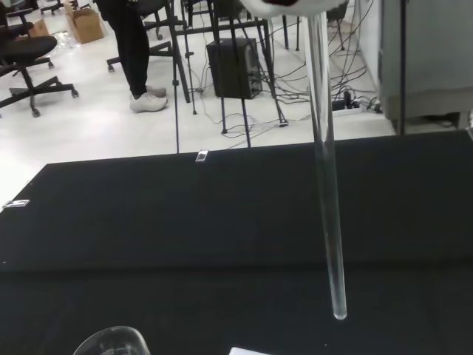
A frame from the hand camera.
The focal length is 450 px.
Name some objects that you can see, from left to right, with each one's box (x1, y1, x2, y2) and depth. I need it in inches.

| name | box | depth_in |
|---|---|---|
| black office chair | [0, 31, 78, 118] | 127.7 |
| metal clip | [4, 200, 30, 209] | 32.9 |
| cardboard box | [64, 1, 103, 44] | 192.4 |
| metal clip | [196, 150, 209, 163] | 35.1 |
| black computer tower | [207, 38, 262, 99] | 119.6 |
| black tripod | [398, 0, 409, 135] | 87.6 |

